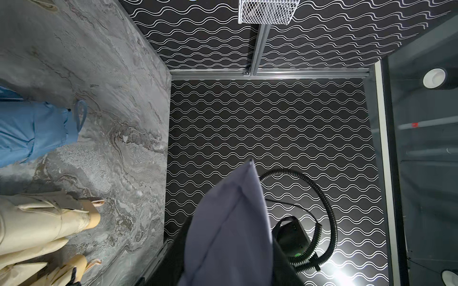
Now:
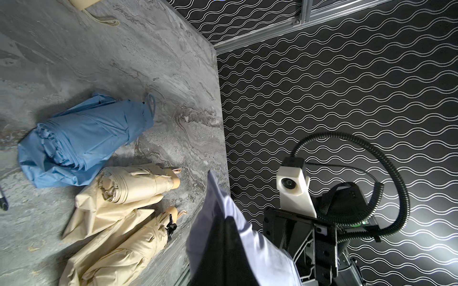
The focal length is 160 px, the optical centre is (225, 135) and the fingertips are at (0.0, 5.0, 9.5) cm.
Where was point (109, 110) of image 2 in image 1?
[8, 110]
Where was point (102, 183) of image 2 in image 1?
out of view
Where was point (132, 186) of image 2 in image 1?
[16, 227]
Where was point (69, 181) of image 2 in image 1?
out of view
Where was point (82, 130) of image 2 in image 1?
out of view
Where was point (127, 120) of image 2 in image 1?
[36, 129]
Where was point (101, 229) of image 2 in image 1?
out of view
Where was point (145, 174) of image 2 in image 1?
[46, 207]
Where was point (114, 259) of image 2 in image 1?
out of view
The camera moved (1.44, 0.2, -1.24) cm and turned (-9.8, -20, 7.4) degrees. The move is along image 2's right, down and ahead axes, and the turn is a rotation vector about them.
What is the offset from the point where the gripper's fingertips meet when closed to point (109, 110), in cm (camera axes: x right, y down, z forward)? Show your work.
In image 1: (8, 110)
Lens distortion: small
Corrected for the turn = (8, 110) rotated by (9.8, 20, -7.4) degrees = (114, 111)
Disparity in x = 114 - 109 = 5 px, too small to triangulate
Depth by eye ≈ 25.7 cm
Right of the camera ≈ -18.6 cm
Down from the camera ≈ -3.8 cm
Offset = (right, down, depth) - fingertips = (-18.6, -3.8, 25.7) - (0.0, 5.0, 9.5) = (-18.6, -8.8, 16.2) cm
Between the fingers? no
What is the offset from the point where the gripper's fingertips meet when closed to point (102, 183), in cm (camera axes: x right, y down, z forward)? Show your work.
In image 1: out of view, so can't triangulate
Depth by eye ≈ 25.2 cm
Right of the camera ≈ -19.3 cm
Down from the camera ≈ 7.1 cm
Offset = (right, down, depth) - fingertips = (-19.3, 7.1, 25.2) - (0.0, 5.0, 9.5) = (-19.3, 2.1, 15.7) cm
Between the fingers? no
